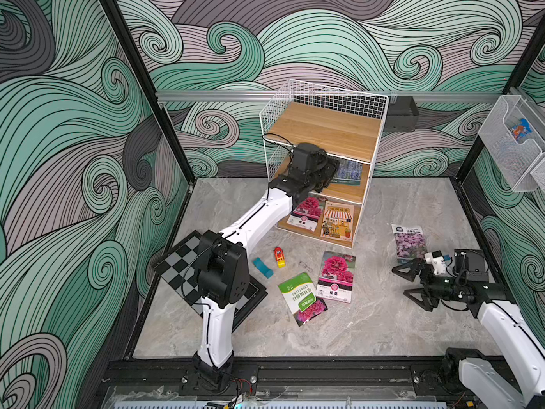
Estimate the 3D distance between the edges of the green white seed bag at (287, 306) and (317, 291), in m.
0.105
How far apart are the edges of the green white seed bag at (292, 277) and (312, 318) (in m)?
0.145
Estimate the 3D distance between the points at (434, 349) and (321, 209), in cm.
58.4
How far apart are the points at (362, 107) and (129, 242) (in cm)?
81.1
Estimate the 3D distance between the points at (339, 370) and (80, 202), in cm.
78.7
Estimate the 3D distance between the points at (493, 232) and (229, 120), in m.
1.079
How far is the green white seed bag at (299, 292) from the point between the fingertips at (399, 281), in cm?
31.1
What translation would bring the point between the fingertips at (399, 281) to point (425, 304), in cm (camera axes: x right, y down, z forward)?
5.1, 4.5, -5.8
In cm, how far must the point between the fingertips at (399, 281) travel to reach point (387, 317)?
14.0
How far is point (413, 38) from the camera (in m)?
0.856
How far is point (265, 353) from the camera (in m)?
0.797
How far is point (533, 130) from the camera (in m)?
0.825
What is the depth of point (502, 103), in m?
0.859
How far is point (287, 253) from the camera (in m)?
1.003
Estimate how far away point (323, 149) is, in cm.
71.9
